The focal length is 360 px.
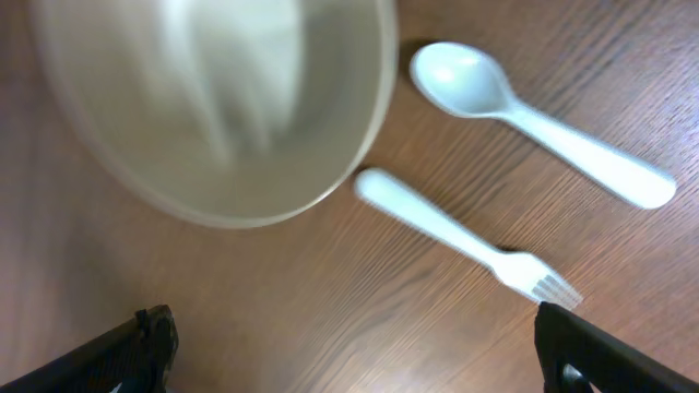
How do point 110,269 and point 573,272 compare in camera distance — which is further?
point 110,269

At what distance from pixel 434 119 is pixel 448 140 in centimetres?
1.5

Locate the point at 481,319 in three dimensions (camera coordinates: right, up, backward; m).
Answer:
(0.099, -0.091, -0.259)

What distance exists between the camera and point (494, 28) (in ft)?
0.611

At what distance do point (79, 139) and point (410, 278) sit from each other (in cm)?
27.6

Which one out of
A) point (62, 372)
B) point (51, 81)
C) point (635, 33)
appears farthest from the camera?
point (51, 81)

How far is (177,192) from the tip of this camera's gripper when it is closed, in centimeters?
15.6

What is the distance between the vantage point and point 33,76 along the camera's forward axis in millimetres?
261

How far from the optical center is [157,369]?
0.087m

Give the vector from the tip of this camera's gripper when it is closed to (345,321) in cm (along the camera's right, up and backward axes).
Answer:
(0.0, -6.8, -19.2)

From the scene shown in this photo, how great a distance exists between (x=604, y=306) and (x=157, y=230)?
1.106 ft

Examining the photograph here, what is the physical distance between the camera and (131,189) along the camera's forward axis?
0.924 ft

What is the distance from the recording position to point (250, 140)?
242 millimetres

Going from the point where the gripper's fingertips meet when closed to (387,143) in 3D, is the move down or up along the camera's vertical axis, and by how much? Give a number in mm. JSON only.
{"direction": "up", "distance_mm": 67}

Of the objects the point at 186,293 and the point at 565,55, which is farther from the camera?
the point at 186,293

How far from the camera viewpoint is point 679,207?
7.92 inches

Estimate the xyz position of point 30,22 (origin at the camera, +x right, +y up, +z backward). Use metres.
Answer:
(-0.220, 0.120, -0.245)

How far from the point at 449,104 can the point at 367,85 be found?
4.9 cm

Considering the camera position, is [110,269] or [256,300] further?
[110,269]

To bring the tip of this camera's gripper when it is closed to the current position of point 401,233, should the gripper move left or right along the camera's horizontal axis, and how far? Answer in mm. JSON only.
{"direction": "right", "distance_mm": 38}

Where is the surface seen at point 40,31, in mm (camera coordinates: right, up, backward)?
(-213, 115, -246)

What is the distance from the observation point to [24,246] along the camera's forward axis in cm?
34.0

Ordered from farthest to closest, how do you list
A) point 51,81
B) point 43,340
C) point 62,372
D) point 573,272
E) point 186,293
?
point 43,340, point 186,293, point 51,81, point 573,272, point 62,372

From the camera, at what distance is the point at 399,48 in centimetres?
20.0

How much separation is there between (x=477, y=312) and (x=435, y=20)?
0.650 feet

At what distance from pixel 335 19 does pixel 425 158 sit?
0.320 feet

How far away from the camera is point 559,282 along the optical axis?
23.2cm
